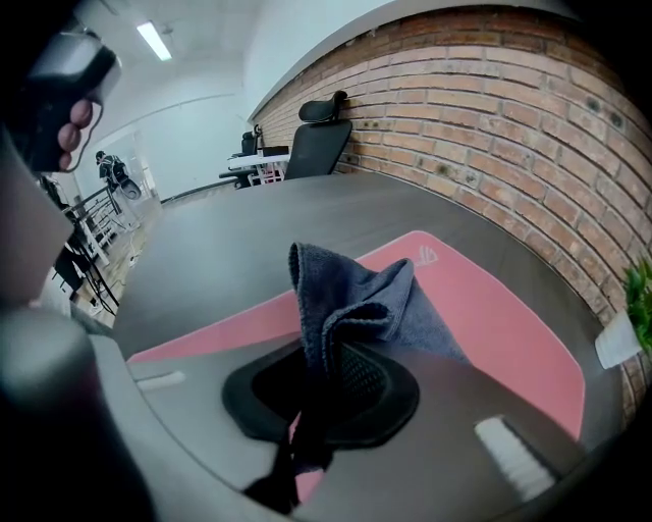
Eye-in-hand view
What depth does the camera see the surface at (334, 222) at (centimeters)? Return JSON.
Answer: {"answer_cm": 26.1}
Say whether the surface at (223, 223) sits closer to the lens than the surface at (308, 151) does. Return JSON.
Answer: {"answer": true}
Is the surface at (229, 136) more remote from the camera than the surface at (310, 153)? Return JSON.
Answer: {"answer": true}
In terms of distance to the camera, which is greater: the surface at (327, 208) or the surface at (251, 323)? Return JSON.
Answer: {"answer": "surface at (327, 208)"}
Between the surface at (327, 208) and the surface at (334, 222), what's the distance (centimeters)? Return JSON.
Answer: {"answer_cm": 6.1}
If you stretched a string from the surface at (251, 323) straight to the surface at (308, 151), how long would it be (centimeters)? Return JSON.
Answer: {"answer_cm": 91.3}
